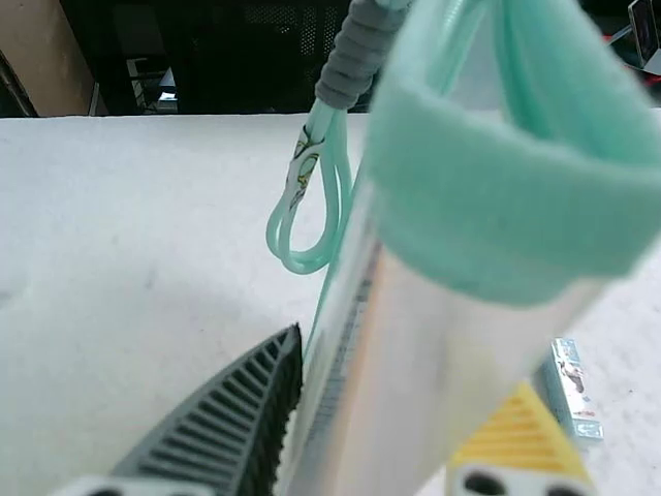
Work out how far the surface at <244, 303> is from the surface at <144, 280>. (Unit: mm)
66
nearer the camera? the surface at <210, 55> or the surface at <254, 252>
surface at <254, 252>
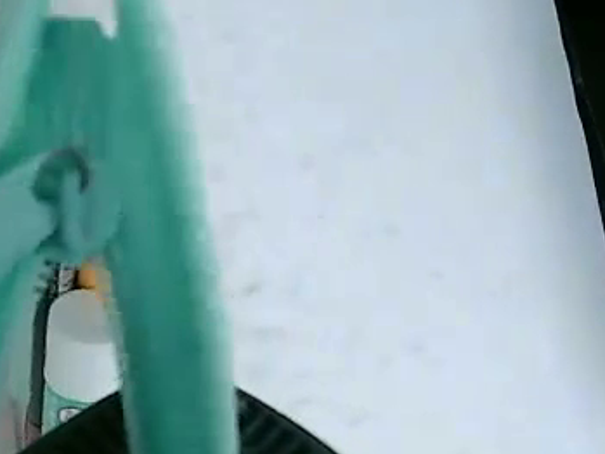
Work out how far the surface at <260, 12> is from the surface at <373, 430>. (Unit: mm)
196
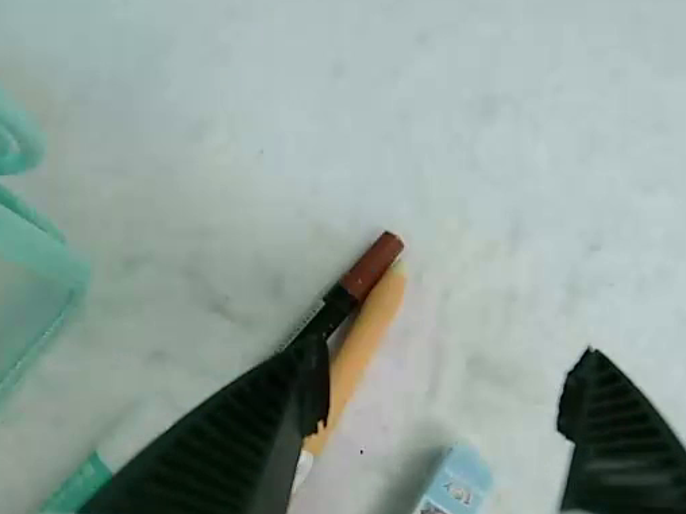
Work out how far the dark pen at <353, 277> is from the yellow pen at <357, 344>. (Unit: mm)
23
